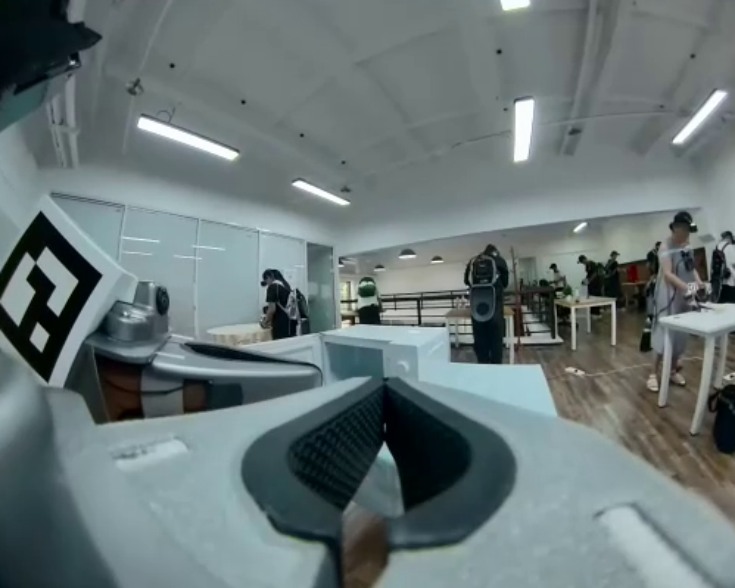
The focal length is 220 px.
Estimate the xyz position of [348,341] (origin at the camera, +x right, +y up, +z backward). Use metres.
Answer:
(-0.071, -0.174, -0.816)

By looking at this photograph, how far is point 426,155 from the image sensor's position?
105.39 inches

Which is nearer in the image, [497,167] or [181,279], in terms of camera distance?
[181,279]

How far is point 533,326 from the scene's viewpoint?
4035mm

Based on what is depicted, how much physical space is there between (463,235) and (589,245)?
3979 millimetres

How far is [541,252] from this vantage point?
487.1 cm

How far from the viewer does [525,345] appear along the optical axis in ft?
11.10

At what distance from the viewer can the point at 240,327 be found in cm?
301.4

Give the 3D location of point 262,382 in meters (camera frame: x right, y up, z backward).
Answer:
(-0.058, -0.049, -0.116)

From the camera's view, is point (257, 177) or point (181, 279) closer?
point (181, 279)

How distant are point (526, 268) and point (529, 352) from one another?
3187 millimetres

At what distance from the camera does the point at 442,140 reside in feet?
10.23

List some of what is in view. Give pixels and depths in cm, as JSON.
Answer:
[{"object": "microwave", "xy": [385, 350], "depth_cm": 72.3}]

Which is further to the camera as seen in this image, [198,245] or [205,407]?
[198,245]

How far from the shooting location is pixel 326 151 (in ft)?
11.52

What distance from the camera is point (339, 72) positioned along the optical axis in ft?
6.25

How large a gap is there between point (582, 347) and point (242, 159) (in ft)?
21.70

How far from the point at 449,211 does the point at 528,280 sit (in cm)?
323.6
